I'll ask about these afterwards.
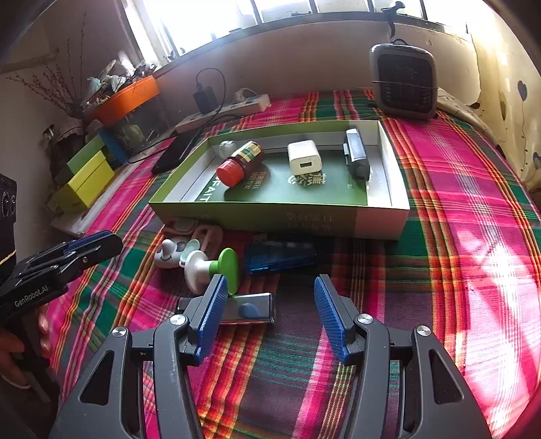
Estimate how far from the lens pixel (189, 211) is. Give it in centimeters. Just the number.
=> 18.3
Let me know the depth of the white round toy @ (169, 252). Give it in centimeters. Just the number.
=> 16.6
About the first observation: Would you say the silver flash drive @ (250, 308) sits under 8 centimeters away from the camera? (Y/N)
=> N
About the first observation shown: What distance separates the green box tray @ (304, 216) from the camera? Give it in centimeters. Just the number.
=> 14.7
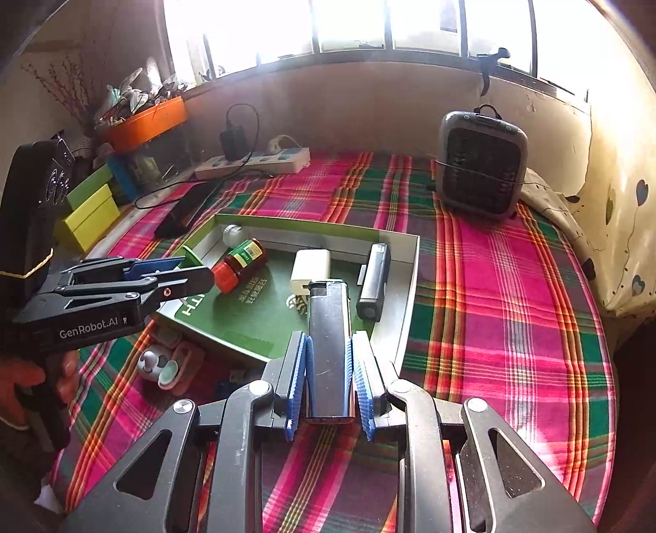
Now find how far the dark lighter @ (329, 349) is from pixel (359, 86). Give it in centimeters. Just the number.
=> 47.1
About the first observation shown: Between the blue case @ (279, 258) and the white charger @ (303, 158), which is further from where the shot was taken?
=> white charger
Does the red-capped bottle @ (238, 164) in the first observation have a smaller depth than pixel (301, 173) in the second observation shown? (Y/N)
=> Y
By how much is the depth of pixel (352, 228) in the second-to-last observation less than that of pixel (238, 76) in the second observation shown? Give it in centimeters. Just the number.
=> 27.2
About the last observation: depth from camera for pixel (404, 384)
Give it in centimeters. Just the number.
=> 7.8
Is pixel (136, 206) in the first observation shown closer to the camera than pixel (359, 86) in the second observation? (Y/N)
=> Y
